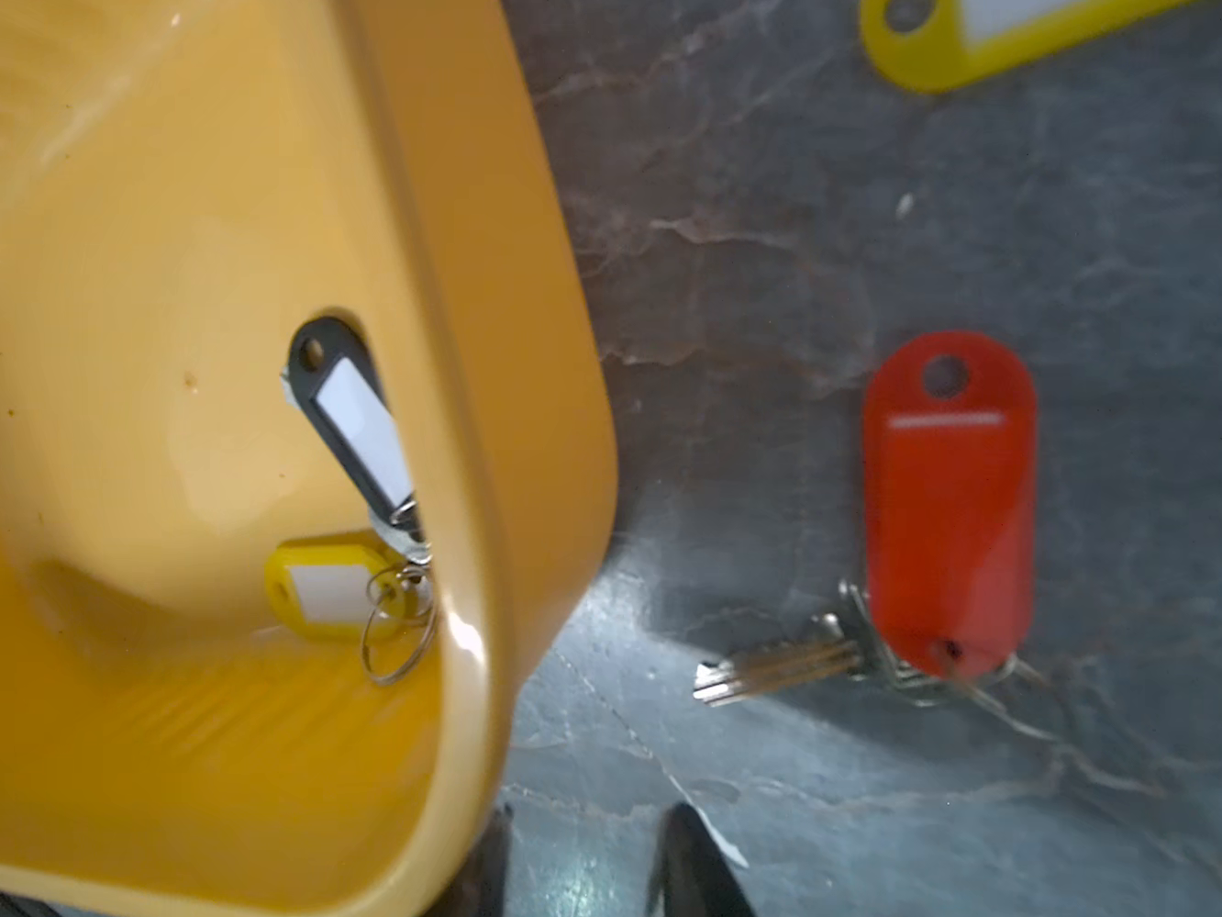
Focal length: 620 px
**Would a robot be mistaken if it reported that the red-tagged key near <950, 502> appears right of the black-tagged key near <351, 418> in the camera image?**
no

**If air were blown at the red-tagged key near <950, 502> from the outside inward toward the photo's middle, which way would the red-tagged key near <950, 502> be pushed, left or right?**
left

